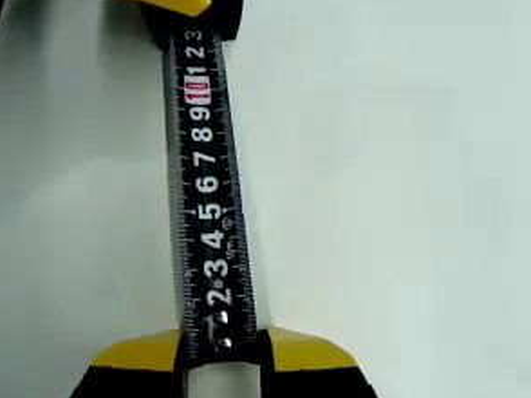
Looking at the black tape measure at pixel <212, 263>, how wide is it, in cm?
~2.3 cm
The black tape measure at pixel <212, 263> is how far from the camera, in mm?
~121 mm
